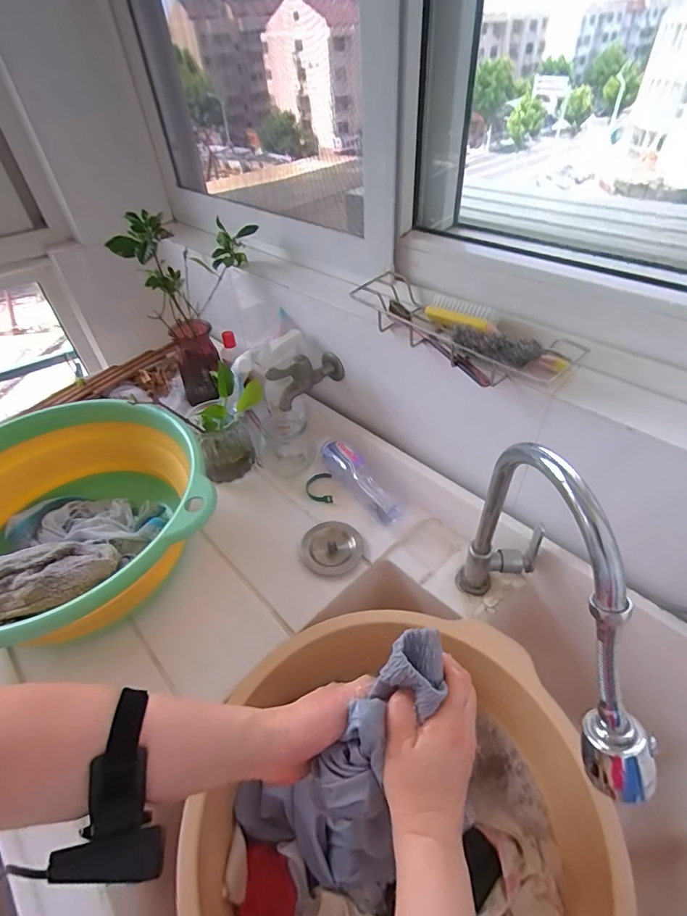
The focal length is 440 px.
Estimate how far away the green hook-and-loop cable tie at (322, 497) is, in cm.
69.5
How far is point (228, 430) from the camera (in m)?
0.66
